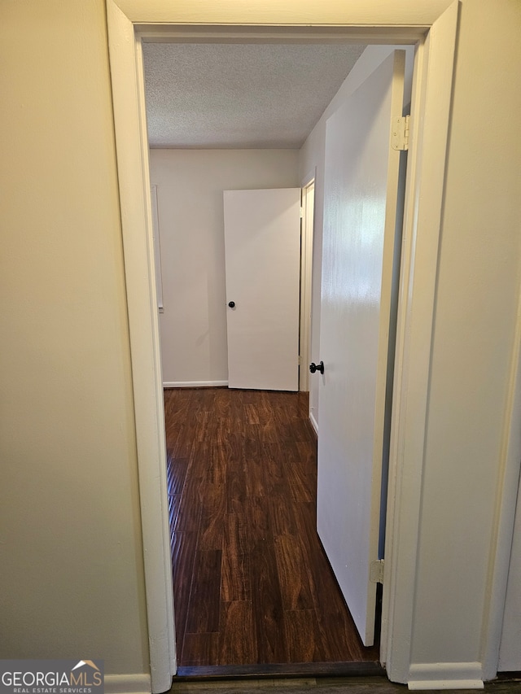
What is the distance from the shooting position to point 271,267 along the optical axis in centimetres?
400

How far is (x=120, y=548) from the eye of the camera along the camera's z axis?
1278mm

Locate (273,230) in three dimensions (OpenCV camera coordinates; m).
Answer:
(0.13, -1.13, 3.93)

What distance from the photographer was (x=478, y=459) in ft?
4.11

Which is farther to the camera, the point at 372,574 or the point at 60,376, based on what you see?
the point at 372,574

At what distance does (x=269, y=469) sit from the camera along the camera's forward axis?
274 centimetres

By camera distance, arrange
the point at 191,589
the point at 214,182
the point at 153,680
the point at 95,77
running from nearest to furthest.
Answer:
the point at 95,77
the point at 153,680
the point at 191,589
the point at 214,182

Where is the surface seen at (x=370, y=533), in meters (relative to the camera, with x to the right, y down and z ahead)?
(0.38, 0.65, 1.41)

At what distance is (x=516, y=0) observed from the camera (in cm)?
102

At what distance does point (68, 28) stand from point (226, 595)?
202 centimetres

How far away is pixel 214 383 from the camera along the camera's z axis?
14.7ft

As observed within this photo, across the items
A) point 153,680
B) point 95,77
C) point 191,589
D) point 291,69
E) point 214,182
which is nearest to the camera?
point 95,77

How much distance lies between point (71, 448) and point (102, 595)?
1.65 feet

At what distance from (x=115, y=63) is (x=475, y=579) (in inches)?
72.2

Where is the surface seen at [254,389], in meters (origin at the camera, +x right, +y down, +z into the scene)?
(-0.06, 0.45, 4.31)

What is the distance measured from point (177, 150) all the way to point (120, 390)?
3497mm

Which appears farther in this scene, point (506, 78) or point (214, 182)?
point (214, 182)

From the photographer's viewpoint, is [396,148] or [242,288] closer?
[396,148]

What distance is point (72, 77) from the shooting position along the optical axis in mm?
1012

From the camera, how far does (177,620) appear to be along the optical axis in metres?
1.63

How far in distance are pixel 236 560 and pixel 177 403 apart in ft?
7.25

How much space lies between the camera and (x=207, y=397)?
417cm

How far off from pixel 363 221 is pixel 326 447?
1040mm
